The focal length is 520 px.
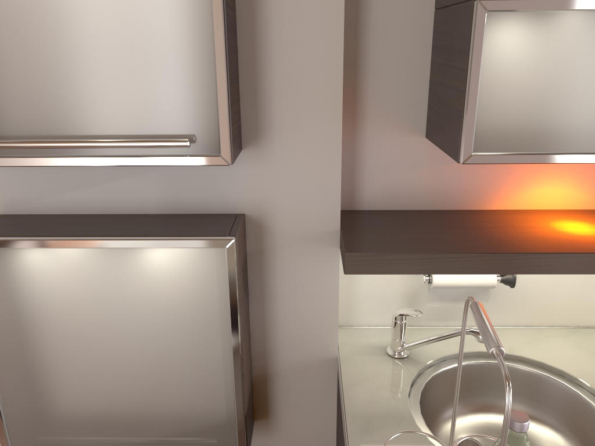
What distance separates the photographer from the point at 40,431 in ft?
4.06

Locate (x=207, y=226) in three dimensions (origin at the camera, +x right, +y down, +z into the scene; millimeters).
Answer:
(-199, 7, 1134)

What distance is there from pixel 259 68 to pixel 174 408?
2.63 feet

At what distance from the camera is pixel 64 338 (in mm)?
1153

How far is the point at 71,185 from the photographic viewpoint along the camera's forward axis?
3.94 feet

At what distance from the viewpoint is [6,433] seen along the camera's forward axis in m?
1.24

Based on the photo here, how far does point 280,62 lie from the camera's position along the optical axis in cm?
110

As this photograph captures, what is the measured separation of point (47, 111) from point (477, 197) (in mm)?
1027

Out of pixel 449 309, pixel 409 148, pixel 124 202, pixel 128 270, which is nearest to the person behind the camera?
pixel 128 270

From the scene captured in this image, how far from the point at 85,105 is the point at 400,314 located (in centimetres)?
86

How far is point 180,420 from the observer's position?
122cm

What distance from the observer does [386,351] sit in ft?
4.47

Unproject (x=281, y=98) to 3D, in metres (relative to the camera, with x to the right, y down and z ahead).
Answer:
(-0.04, -0.27, 1.13)

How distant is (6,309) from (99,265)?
24 cm

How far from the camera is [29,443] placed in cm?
125

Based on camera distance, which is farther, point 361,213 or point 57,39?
point 361,213

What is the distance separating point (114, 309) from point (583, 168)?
1.19m

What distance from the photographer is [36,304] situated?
44.3 inches

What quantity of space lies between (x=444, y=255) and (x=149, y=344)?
677 mm

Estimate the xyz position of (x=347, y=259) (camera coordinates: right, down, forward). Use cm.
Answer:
(11, 8, 109)

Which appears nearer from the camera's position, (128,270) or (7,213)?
(128,270)

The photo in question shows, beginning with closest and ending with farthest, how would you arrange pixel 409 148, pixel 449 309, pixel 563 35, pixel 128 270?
pixel 563 35 < pixel 128 270 < pixel 409 148 < pixel 449 309

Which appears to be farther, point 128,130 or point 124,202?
point 124,202
